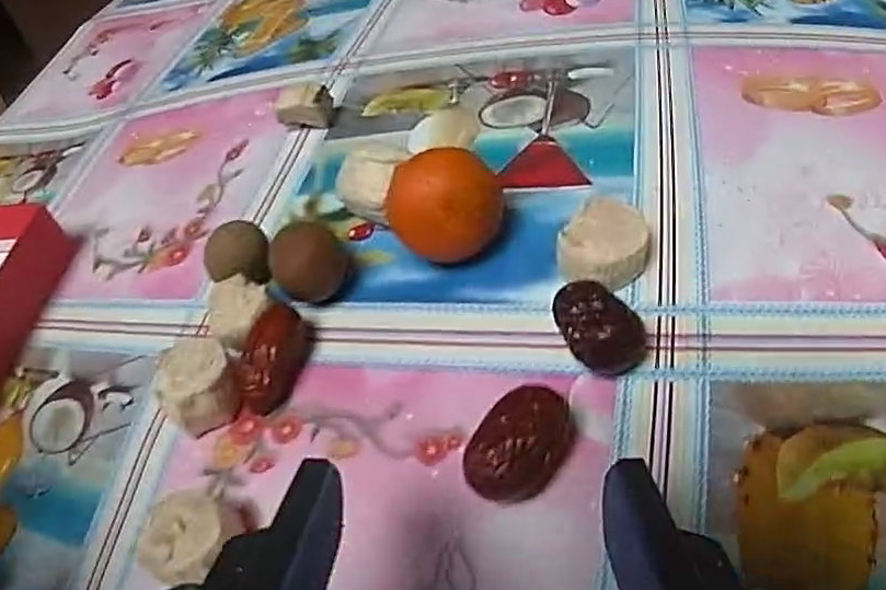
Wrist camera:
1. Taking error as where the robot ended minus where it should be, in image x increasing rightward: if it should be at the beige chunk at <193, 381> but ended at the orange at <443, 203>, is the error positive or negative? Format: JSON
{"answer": "positive"}
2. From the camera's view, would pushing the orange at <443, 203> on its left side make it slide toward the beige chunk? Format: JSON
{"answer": "no"}
